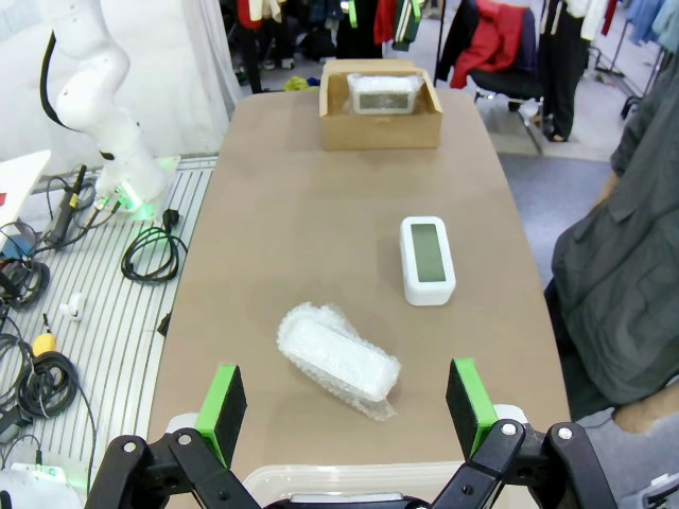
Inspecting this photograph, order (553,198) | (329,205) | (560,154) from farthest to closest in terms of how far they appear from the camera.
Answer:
1. (560,154)
2. (553,198)
3. (329,205)

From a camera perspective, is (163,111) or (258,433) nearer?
(258,433)

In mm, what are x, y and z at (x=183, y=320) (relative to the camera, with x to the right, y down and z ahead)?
(-249, 92, 570)

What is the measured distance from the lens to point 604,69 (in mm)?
2821

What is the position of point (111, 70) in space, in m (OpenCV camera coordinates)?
(-0.458, -0.384, 0.608)

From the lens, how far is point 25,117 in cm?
121.7

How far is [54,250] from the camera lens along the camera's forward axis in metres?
0.845

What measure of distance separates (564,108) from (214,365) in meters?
2.442

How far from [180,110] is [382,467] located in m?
1.287

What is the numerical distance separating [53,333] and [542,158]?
2.485m

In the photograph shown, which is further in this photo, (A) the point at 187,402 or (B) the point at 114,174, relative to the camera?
(B) the point at 114,174

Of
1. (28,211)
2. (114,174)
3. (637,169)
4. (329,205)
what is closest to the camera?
(637,169)

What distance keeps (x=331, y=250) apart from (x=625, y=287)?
0.475m

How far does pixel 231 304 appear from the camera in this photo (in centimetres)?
58.3

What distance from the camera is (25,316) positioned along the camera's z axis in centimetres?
73.2

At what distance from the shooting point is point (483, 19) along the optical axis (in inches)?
72.86

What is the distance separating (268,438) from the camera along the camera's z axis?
0.464 meters

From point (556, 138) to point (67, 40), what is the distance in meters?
2.598

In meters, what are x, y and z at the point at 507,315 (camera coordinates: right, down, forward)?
(0.255, 0.081, 0.550)

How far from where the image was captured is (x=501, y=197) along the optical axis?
27.16 inches

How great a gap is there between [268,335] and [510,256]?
16.33 inches

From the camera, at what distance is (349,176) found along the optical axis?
735 millimetres

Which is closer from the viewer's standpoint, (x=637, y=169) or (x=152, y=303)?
(x=637, y=169)
